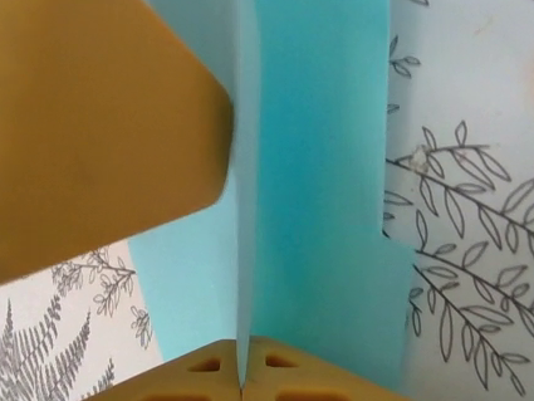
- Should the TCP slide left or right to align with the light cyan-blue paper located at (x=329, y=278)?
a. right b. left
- a. right
